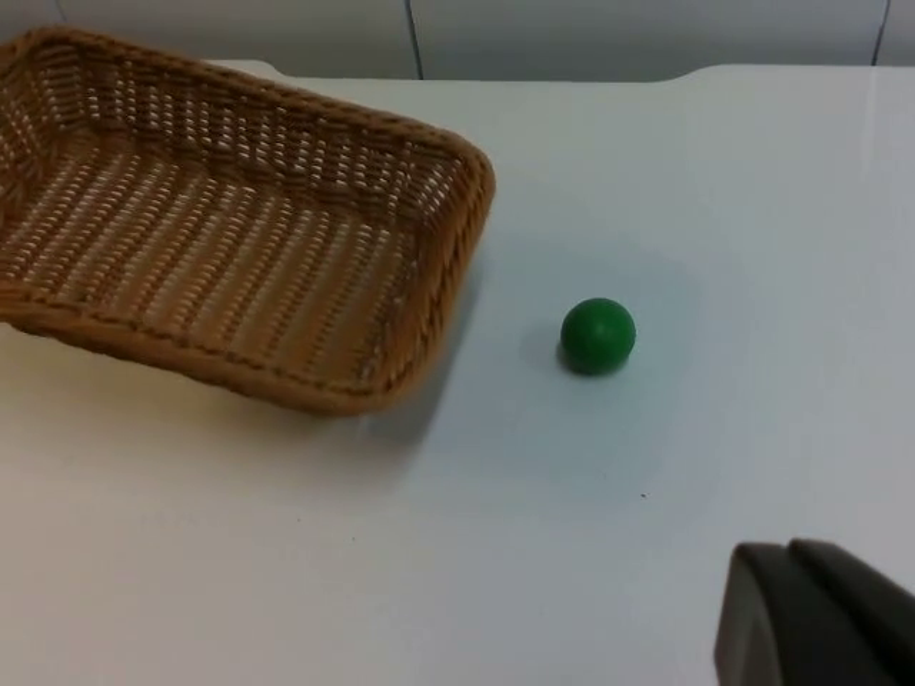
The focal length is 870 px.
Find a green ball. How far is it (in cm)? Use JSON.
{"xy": [598, 327], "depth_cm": 49.6}
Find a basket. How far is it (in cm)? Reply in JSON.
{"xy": [262, 239], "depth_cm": 59.1}
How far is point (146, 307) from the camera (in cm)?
54.6
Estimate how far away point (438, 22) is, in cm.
80.0
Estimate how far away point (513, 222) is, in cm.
62.9
